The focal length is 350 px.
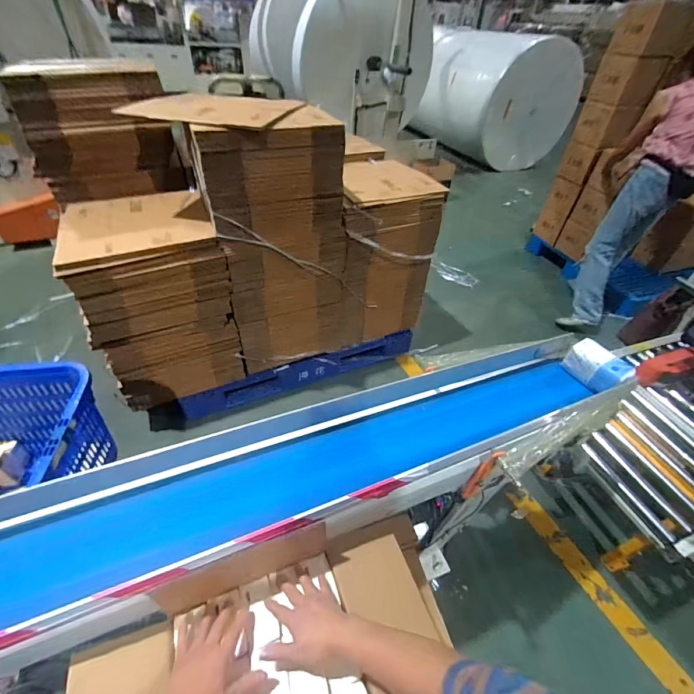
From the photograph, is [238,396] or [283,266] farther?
[238,396]

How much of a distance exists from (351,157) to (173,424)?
1.622 m

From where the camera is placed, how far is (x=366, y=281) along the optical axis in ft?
5.670

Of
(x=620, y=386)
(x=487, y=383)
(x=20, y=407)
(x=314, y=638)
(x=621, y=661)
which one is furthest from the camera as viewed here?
(x=621, y=661)

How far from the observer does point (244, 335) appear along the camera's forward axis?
160.0 centimetres

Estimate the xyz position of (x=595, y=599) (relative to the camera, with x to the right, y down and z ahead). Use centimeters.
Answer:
(90.1, 91.3, 127.8)

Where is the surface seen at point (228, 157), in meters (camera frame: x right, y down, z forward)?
(-0.380, -0.608, 1.130)

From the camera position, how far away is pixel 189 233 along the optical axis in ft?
4.197

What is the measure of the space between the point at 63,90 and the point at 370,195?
1.154 metres

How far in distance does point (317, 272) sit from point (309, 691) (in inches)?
53.73

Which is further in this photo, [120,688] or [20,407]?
[20,407]

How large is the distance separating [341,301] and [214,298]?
1.978 feet

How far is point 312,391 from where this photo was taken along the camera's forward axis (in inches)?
71.52

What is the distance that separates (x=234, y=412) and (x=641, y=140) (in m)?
2.472

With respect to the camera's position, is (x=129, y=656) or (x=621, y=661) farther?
(x=621, y=661)

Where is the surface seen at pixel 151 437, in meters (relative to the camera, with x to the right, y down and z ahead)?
(-0.982, 0.455, 1.770)

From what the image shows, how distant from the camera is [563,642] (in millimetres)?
1224

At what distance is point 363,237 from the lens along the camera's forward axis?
5.024 ft

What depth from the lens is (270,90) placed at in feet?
6.085

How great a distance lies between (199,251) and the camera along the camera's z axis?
1278 mm

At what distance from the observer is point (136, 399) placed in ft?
5.038

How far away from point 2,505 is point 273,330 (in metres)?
1.176

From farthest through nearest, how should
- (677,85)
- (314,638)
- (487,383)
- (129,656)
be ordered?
(677,85)
(487,383)
(129,656)
(314,638)
